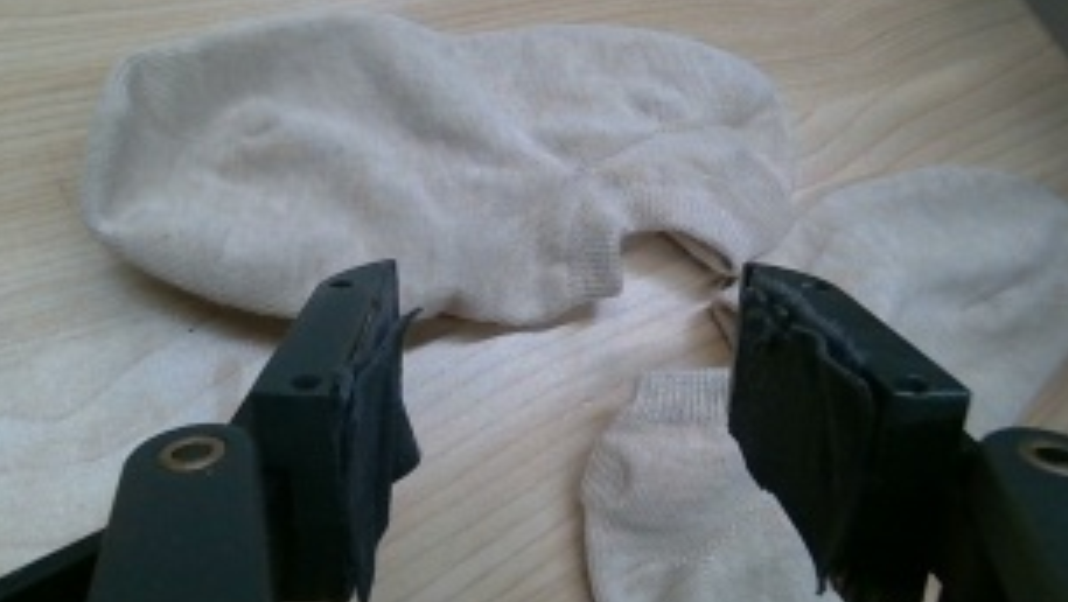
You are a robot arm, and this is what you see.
- What depth does the camera see the sock near [316, 145] at?
A: 5.3 cm
B: 2.9 cm
C: 18.8 cm
D: 10.0 cm
- C
- Check the length of the sock near [316, 145].
A: 30.8 cm
B: 6.3 cm
C: 18.1 cm
D: 10.7 cm
- C
